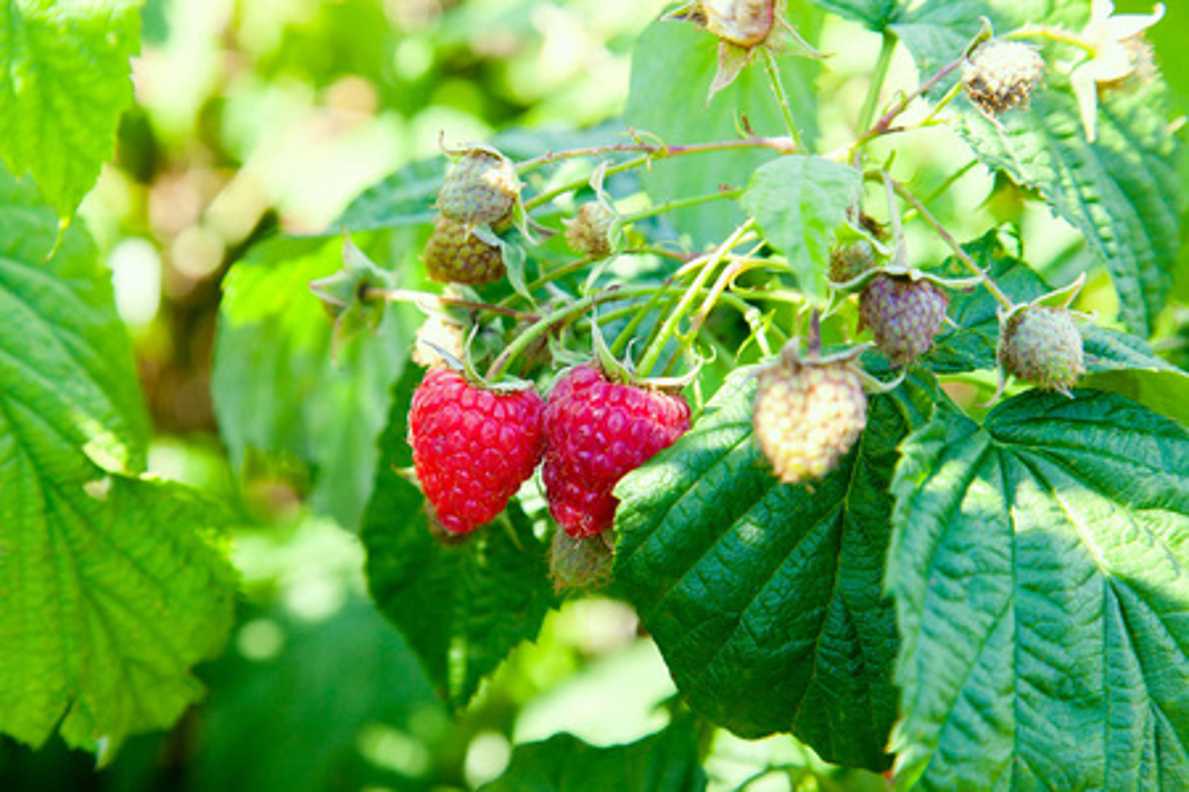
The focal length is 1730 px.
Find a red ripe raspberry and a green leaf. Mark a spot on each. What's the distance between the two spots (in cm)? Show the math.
Red ripe raspberry: pixel (601, 444), depth ≈ 22.9 cm
Green leaf: pixel (770, 576), depth ≈ 22.8 cm
Gap in the image plane ≈ 2.8 cm
Depth gap = 22.9 - 22.8 = 0.1 cm
Total distance = √(gap in the image plane² + depth gap²) = √(2.8² + 0.1²) = 2.8 cm
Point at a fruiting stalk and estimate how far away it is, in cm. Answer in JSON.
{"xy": [556, 320], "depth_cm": 24.0}
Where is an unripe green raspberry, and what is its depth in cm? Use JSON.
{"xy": [807, 415], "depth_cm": 20.7}
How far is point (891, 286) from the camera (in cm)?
21.8
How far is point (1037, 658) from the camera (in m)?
0.211
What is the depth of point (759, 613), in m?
0.227
